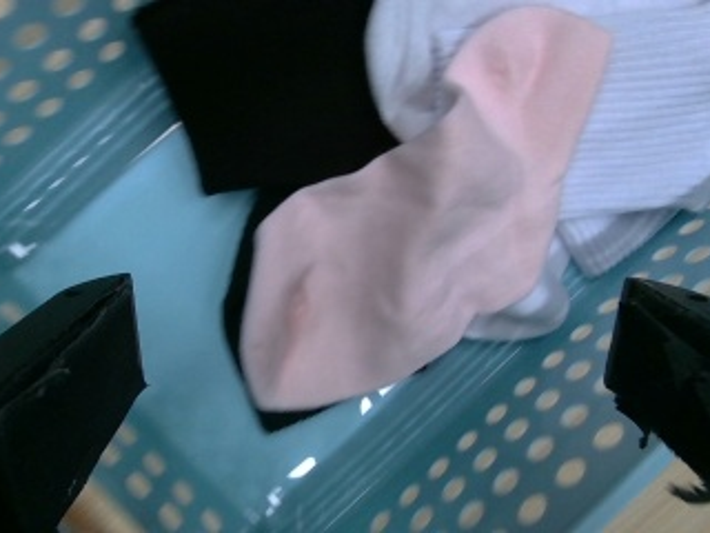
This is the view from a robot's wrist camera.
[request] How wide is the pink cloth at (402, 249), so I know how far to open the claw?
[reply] approximately 2.9 inches
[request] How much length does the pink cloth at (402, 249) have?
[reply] approximately 6.4 inches
